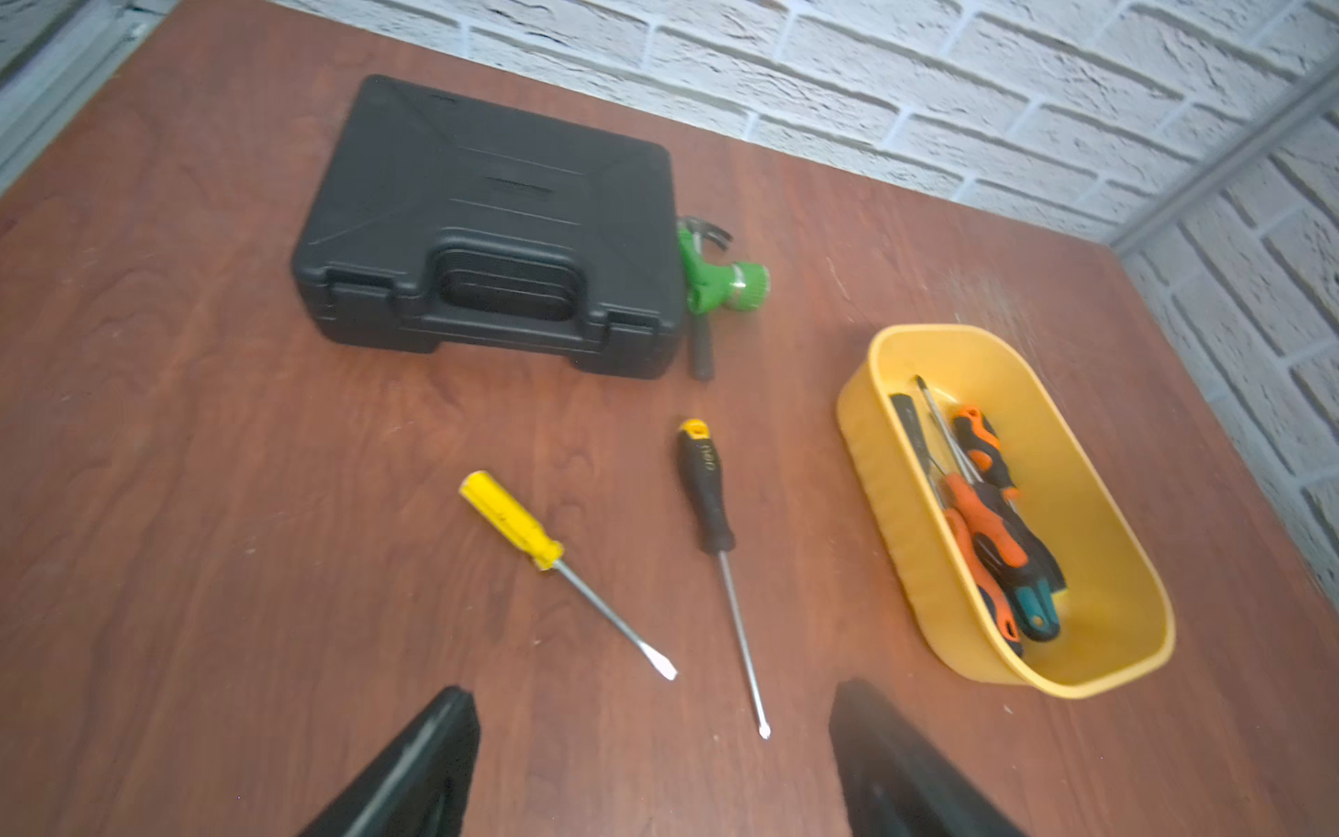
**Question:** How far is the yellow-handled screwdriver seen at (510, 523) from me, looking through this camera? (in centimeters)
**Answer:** Roughly 27.5 centimeters

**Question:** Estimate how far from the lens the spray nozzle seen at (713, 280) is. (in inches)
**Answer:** Roughly 14.6 inches

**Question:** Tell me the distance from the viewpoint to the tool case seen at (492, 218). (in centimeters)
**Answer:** Roughly 30.8 centimeters

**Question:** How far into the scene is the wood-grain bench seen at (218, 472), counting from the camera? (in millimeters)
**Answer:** Roughly 261 millimeters

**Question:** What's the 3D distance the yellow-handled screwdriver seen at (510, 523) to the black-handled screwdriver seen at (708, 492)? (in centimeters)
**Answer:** Roughly 12.5 centimeters

